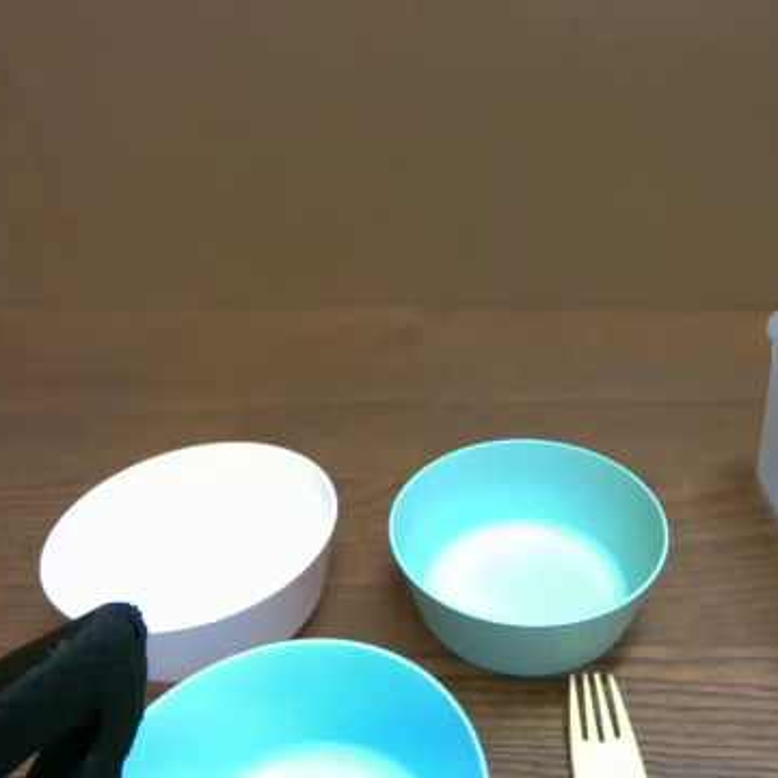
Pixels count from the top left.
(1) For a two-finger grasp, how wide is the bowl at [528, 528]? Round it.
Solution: 12 centimetres
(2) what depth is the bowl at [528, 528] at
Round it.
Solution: 36 centimetres
